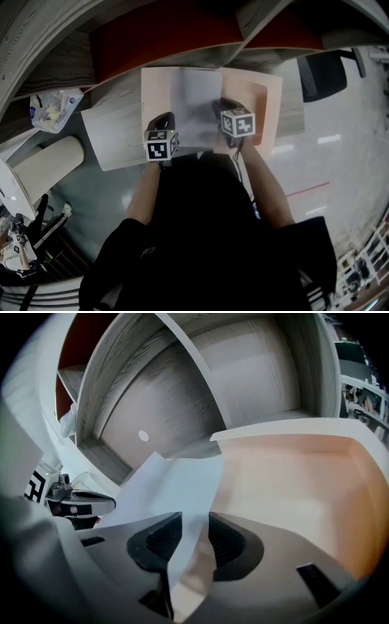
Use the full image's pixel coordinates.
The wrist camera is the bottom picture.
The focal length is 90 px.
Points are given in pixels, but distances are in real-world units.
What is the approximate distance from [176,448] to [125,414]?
24.5 centimetres

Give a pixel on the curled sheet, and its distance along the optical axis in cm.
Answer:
(176, 482), 18.4 cm

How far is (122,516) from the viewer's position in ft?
0.46

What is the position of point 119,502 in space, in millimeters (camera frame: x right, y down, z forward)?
(-152, 71, 150)

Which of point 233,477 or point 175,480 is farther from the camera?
point 175,480

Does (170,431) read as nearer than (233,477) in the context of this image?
No

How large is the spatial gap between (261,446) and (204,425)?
0.20 m

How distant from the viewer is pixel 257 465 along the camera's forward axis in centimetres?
12.1

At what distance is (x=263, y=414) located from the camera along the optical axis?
206 mm

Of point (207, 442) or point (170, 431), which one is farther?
point (170, 431)

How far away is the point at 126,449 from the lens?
1.332ft

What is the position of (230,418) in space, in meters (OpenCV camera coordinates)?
(0.056, -0.076, 0.127)

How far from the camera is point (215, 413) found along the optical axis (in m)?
0.24

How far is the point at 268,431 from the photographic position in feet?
0.28

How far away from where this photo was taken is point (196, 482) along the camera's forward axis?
161 millimetres

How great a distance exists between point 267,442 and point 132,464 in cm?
60.1

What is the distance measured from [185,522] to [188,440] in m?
0.26

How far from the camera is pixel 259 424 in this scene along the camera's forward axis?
0.10 meters
